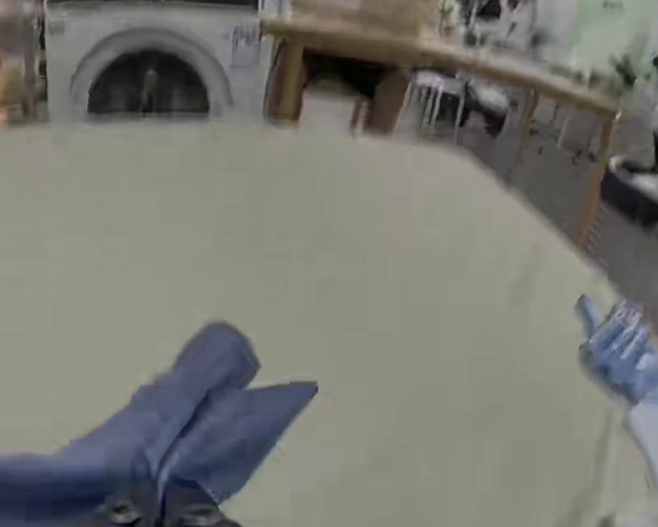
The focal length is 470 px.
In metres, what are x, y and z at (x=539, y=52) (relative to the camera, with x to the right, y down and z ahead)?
(2.069, -1.851, 3.929)

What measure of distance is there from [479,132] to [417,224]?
3820 mm

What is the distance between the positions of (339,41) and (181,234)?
1.03 meters

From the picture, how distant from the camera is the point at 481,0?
3702mm

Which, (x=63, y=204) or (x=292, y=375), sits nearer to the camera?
(x=292, y=375)

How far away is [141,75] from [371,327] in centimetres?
108.9

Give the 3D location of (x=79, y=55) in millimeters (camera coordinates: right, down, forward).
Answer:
(-624, -577, 1057)

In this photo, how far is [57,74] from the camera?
1061 millimetres

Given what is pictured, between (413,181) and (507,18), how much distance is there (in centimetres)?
366.1

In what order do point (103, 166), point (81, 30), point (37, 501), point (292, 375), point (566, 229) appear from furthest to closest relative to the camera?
point (566, 229)
point (81, 30)
point (103, 166)
point (292, 375)
point (37, 501)

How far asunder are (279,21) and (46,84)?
679mm

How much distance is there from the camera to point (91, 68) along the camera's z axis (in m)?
1.09

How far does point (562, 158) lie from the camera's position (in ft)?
13.81

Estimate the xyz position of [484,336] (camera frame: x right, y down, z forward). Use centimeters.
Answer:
(15.7, 6.9, 46.1)

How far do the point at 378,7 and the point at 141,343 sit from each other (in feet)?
5.18

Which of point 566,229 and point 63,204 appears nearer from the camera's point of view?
point 63,204

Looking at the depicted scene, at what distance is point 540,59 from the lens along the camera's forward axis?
156.50 inches

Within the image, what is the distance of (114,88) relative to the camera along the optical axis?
1.16m

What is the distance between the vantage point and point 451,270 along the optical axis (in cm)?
55.7

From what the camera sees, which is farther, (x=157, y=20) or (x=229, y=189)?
(x=157, y=20)

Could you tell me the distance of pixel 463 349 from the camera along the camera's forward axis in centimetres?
43.4

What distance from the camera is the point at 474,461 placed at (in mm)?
325

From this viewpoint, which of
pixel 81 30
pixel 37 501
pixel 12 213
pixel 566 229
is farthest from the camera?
pixel 566 229
